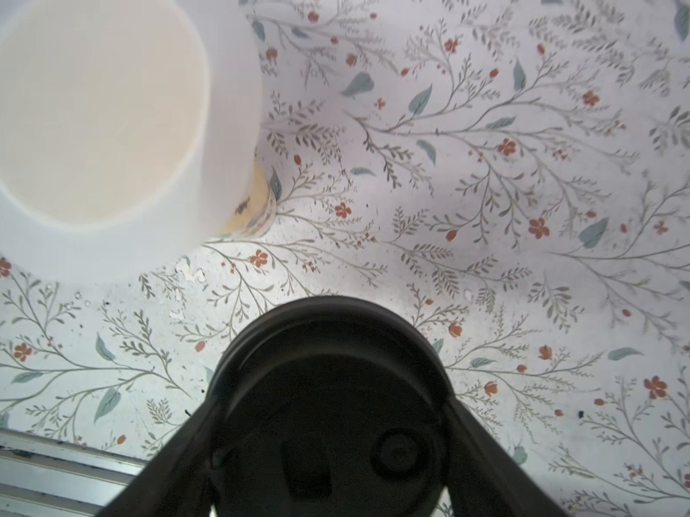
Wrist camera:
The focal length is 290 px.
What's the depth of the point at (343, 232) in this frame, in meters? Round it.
0.27 m
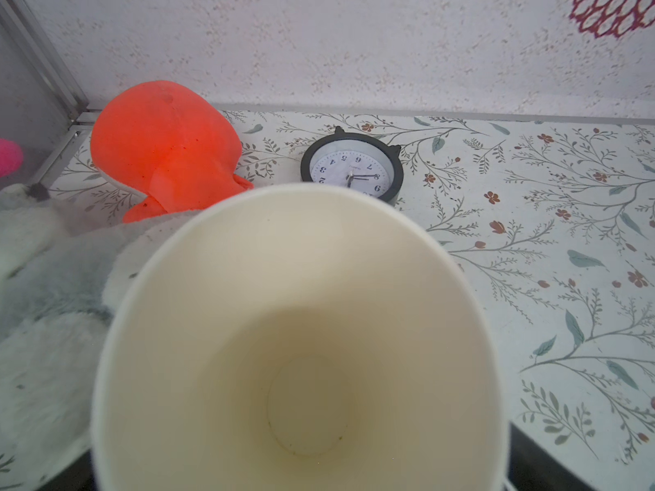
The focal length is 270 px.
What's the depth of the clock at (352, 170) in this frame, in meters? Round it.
0.27 m
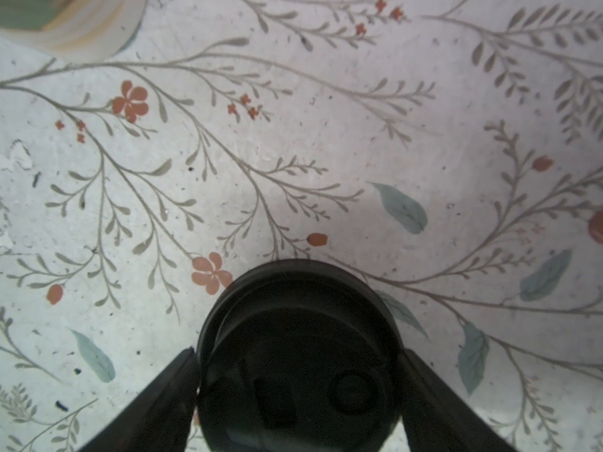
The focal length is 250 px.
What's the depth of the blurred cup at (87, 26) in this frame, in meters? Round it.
0.08 m
